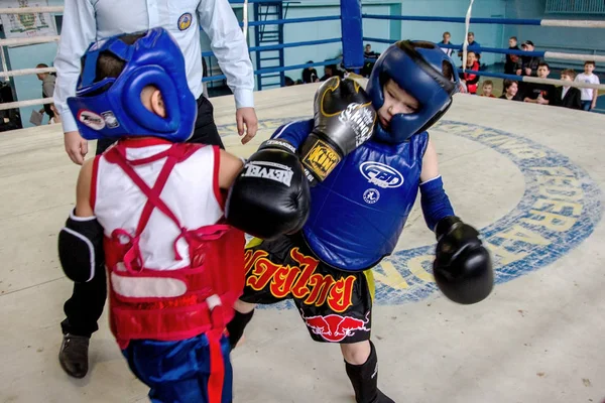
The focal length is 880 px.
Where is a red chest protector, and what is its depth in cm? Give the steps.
Pixel: (199, 276)
Opposite edges: (154, 155), (187, 337)
Span in pixels = sqrt((187 - 154)**2 + (337 - 155)**2) = 185 px
Actual span ~ 39.4 cm
Distance from the camera = focal length * actual span / span in pixels = 880 * 39.4 / 185 = 187.4 cm
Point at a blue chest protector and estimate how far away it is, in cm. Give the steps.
Pixel: (361, 199)
Opposite edges: (329, 264), (421, 133)
Span in pixels = sqrt((421 - 329)**2 + (264 - 133)**2) = 160 px
Actual span ~ 40.7 cm
Distance from the camera = focal length * actual span / span in pixels = 880 * 40.7 / 160 = 223.8 cm
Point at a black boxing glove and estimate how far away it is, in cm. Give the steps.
Pixel: (337, 126)
Opposite edges: (311, 182), (356, 83)
Span in pixels = sqrt((356 - 311)**2 + (182 - 83)**2) = 109 px
Actual span ~ 25.7 cm
Distance from the camera = focal length * actual span / span in pixels = 880 * 25.7 / 109 = 207.5 cm
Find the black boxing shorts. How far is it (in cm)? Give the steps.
Pixel: (310, 288)
Opposite edges: (246, 252), (370, 323)
Span in pixels = sqrt((370 - 246)**2 + (323 - 252)**2) = 143 px
Actual span ~ 37.5 cm
Distance from the camera = focal length * actual span / span in pixels = 880 * 37.5 / 143 = 230.8 cm
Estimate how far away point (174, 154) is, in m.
1.82
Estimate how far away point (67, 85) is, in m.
2.57
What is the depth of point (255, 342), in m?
2.76
